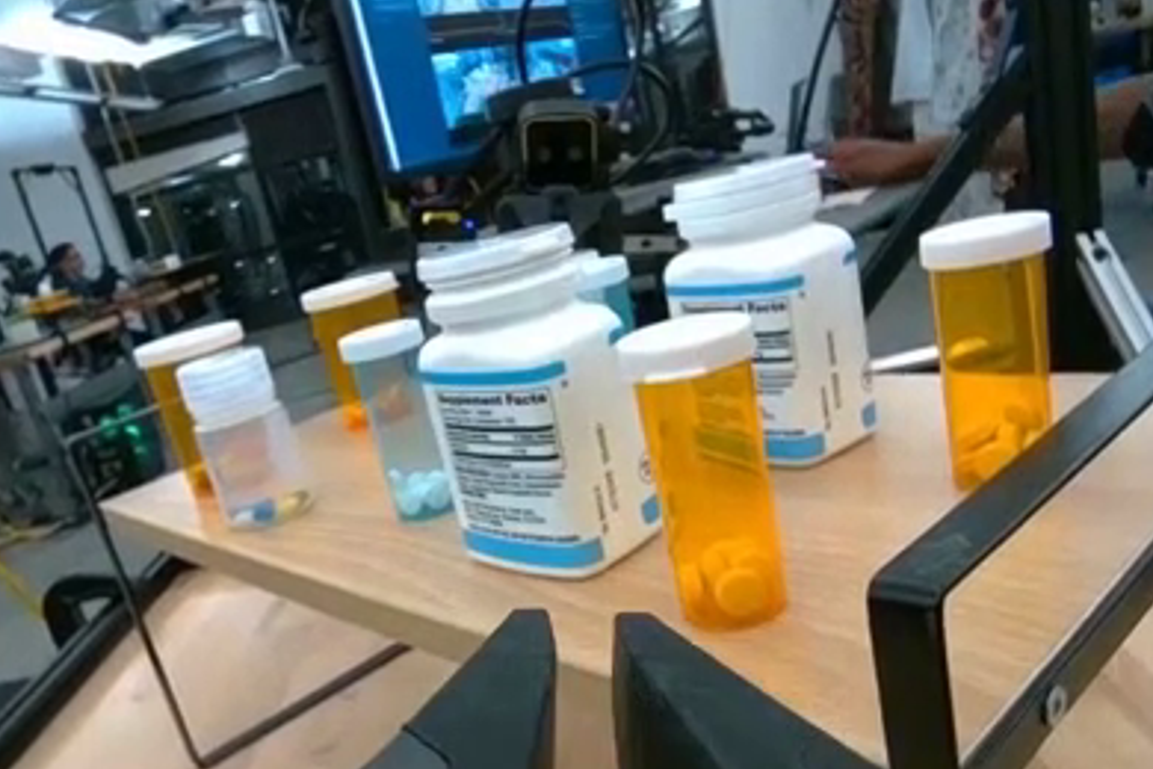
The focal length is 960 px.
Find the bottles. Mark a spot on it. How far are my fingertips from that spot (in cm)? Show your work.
Where the fingertips would meet: pixel (575, 667), depth ≈ 11.0 cm
Bottles: pixel (539, 436), depth ≈ 23.2 cm
Forward = object depth - fingertip depth = 23.2 - 11.0 = 12.2 cm
Right of the fingertips ≈ 0.3 cm
Down from the fingertips ≈ -3.4 cm
Distance = √(forward² + right² + down²) = √(12.2² + 0.3² + (-3.4)²) = 12.7 cm
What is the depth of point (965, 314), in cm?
22.1
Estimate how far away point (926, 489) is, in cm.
24.8
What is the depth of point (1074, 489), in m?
0.228
